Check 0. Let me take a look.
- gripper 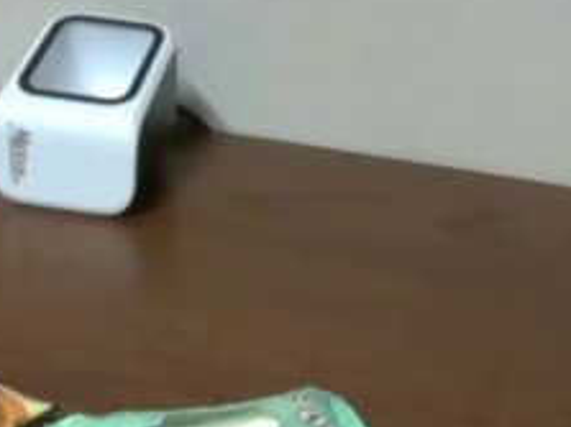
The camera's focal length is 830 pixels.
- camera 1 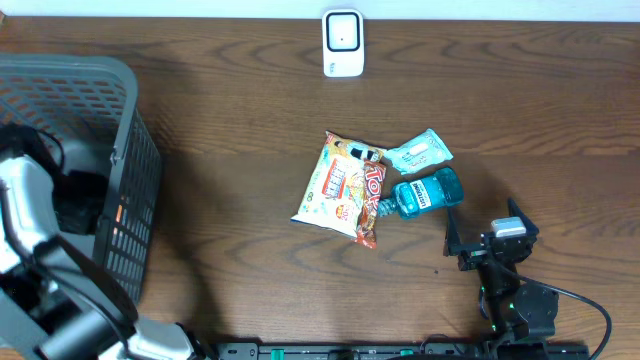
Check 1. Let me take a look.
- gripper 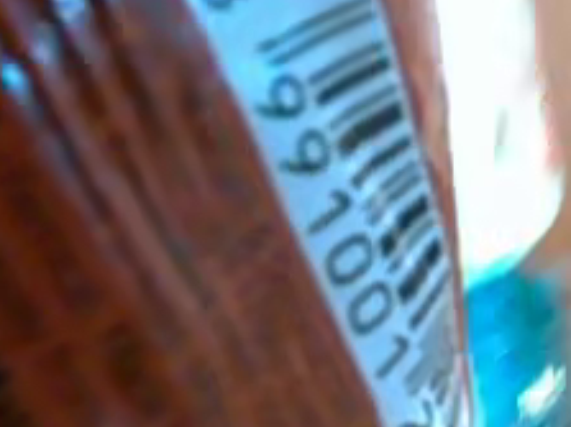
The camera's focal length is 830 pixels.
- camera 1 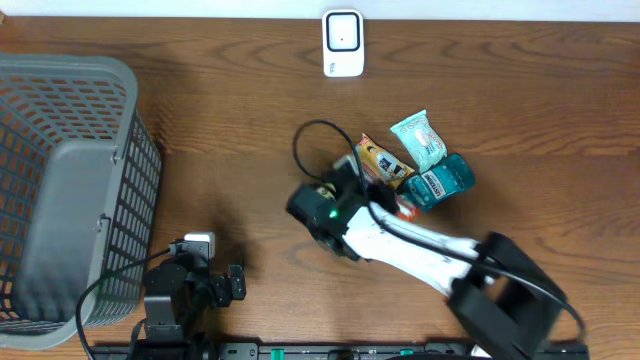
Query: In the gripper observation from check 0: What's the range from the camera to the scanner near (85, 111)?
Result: approx. 47.9 centimeters
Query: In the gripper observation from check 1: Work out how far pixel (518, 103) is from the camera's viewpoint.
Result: approx. 24.6 centimeters
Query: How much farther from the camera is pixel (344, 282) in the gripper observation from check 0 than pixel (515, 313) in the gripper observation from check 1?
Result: 22.2 centimeters
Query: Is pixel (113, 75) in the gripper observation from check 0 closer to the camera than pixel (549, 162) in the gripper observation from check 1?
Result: no
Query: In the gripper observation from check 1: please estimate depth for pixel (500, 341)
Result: approx. 22.1 centimeters
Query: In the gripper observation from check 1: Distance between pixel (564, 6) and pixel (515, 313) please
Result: approx. 15.1 centimeters
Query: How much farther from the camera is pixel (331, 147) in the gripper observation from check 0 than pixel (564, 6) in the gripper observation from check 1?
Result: 28.7 centimeters
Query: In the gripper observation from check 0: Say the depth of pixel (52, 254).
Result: approx. 46.0 centimeters
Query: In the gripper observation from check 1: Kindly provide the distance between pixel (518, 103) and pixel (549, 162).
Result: approx. 2.4 centimeters
